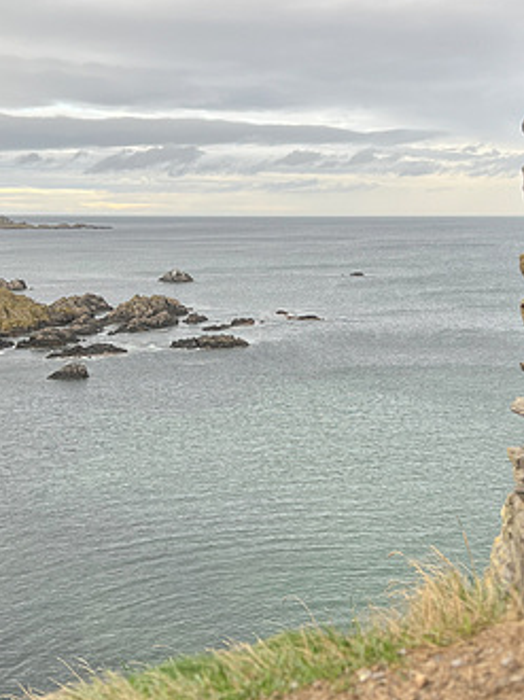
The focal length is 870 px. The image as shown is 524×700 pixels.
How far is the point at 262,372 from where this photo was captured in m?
61.2

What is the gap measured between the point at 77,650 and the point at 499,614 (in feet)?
51.7

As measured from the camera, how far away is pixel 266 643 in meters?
11.3

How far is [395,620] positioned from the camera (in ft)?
37.8

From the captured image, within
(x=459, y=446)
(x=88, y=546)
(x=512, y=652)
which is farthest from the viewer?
(x=459, y=446)

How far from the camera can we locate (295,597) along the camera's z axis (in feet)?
82.9

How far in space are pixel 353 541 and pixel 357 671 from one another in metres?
20.3

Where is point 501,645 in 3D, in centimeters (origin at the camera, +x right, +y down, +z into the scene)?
(272, 334, 988)

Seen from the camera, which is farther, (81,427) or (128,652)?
(81,427)

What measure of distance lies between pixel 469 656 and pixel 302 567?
1868cm

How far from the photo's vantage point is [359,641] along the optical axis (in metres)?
10.7

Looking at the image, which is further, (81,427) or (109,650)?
(81,427)

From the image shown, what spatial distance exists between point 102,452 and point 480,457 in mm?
17880

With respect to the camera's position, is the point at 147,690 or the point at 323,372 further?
the point at 323,372

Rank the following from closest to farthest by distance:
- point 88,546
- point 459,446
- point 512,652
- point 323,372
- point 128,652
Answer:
1. point 512,652
2. point 128,652
3. point 88,546
4. point 459,446
5. point 323,372

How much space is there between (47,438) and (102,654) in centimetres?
2317

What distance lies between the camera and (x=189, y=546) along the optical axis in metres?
30.3

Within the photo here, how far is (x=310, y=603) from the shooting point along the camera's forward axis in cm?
2548

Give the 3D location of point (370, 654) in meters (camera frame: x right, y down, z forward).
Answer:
(1.30, 3.62, 10.46)

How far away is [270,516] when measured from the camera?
108ft

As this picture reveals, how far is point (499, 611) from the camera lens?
434 inches

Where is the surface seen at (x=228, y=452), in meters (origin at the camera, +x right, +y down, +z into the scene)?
(-1.60, 4.88, 41.57)

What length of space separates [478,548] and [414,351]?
133 ft
